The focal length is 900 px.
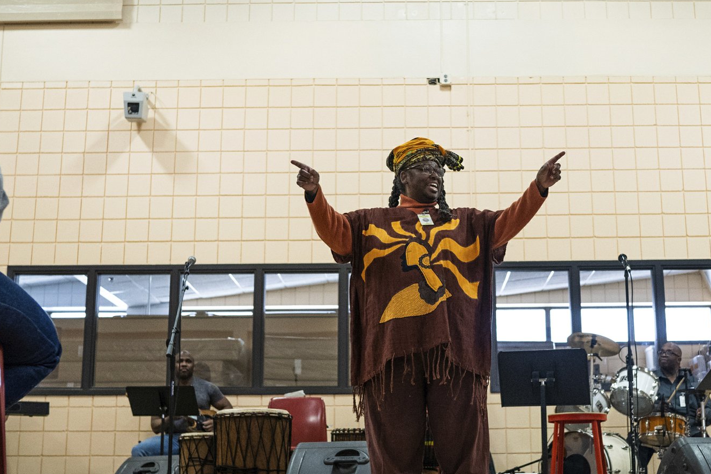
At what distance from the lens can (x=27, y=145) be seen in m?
7.91

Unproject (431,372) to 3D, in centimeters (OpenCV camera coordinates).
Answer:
(26, 46, 304)

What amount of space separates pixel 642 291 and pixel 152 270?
13.6 ft

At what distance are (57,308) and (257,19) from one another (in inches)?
118

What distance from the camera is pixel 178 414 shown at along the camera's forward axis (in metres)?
5.90

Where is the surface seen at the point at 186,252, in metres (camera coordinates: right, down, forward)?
(-1.38, 0.13, 7.53)

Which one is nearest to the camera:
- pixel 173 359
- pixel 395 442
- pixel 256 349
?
pixel 395 442

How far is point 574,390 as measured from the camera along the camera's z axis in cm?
475

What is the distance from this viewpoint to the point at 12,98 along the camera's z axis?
8.04m

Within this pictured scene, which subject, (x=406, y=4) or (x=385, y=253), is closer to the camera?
(x=385, y=253)

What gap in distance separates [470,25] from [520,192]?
1.58 m

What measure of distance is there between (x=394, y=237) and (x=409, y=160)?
42 cm

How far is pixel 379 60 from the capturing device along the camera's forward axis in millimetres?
7835

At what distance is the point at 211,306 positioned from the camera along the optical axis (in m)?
7.56

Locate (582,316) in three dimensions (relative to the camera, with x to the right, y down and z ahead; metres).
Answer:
(1.86, 0.65, 7.21)

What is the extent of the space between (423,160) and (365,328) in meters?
0.72

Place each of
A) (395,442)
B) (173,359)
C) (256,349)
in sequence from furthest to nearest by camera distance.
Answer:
(256,349) > (173,359) > (395,442)

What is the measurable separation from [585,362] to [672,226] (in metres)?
2.94

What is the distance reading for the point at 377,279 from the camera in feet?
10.4

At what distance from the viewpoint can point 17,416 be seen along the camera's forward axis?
7176mm

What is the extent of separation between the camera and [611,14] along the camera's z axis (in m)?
7.81

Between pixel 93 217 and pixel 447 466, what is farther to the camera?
pixel 93 217

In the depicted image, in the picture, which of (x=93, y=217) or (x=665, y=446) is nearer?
(x=665, y=446)
